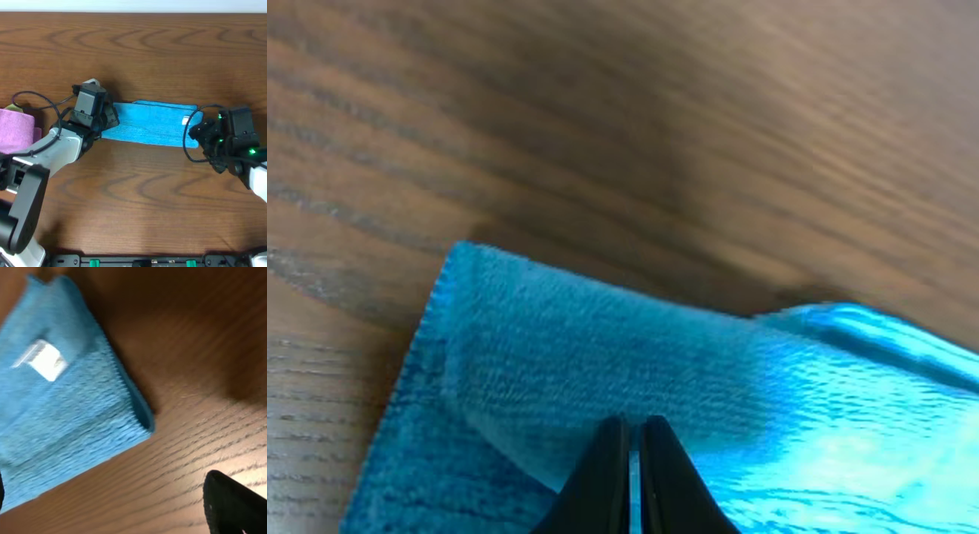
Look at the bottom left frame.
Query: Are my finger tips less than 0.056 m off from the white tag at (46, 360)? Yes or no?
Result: no
